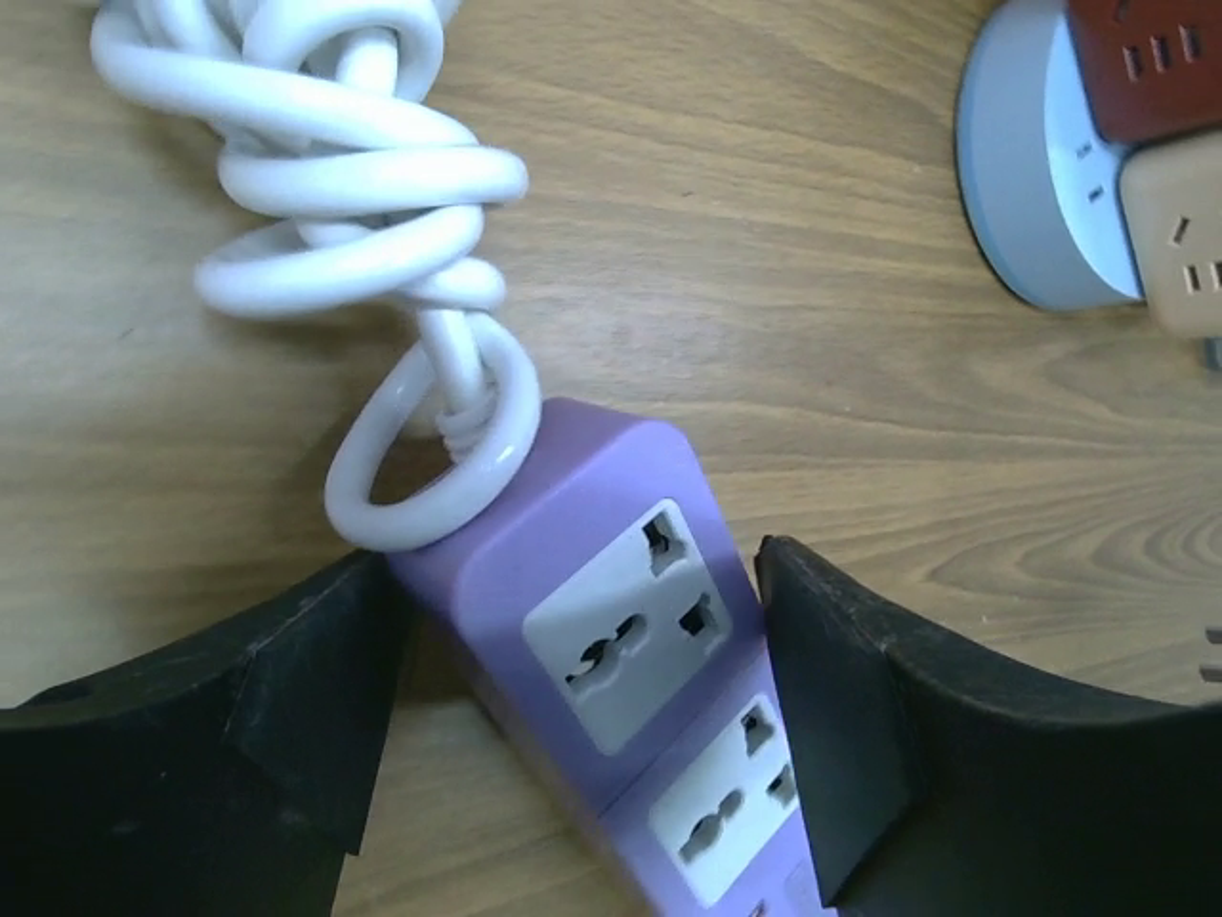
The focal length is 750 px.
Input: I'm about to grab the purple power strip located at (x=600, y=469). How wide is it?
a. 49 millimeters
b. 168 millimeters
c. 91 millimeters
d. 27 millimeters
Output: a
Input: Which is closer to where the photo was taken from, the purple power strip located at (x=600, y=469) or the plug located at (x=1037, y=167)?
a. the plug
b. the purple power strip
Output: b
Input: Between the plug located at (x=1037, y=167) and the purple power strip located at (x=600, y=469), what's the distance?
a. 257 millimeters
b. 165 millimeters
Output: b
